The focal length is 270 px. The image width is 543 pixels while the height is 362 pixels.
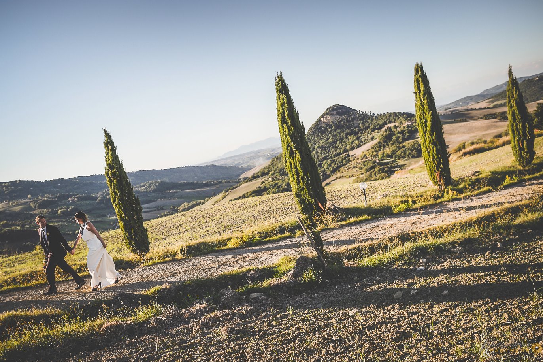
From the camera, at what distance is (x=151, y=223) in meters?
47.8

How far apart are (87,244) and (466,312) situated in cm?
955

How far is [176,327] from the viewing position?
17.7ft

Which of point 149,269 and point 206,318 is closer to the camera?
point 206,318

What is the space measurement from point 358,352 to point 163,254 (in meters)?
10.5

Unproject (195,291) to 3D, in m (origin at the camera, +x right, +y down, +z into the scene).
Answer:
(-2.17, 3.15, 7.53)

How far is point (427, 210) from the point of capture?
42.5ft

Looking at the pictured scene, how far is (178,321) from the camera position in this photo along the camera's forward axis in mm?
5672

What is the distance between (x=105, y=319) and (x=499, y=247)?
961 cm

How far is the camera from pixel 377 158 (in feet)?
207

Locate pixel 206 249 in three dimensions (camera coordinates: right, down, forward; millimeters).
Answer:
(-3011, 3216, 12375)

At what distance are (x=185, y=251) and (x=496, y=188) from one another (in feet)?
53.8

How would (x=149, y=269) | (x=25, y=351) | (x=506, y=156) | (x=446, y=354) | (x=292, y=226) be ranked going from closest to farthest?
(x=446, y=354)
(x=25, y=351)
(x=149, y=269)
(x=292, y=226)
(x=506, y=156)

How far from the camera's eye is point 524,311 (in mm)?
4008

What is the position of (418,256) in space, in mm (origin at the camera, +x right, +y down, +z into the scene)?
(3920, 2015, 7122)

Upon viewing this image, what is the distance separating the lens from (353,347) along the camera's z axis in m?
3.97

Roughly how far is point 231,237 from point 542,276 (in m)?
11.2

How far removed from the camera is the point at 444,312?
14.5 ft

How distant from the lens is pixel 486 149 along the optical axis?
36176 millimetres

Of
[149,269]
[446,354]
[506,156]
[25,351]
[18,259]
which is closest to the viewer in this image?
[446,354]

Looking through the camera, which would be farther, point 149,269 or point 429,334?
point 149,269

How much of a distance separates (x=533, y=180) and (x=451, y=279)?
14.1 metres
